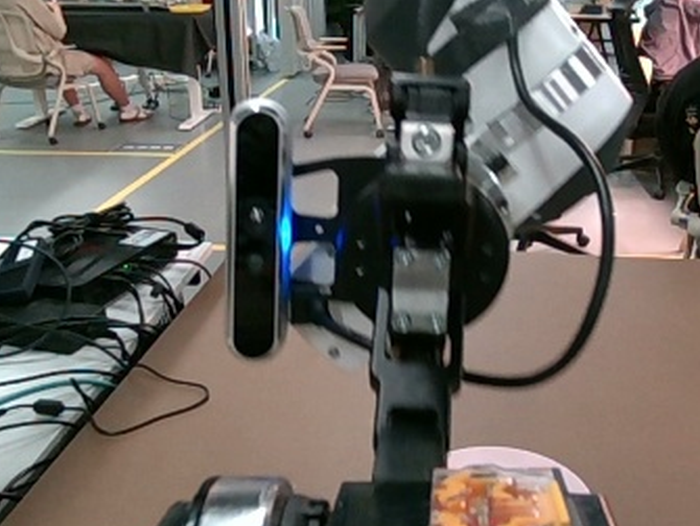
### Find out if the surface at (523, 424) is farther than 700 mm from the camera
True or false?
true

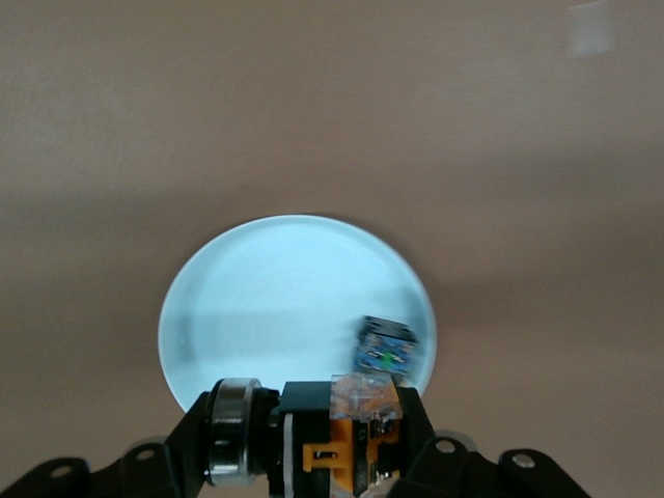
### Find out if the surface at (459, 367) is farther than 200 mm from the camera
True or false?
true

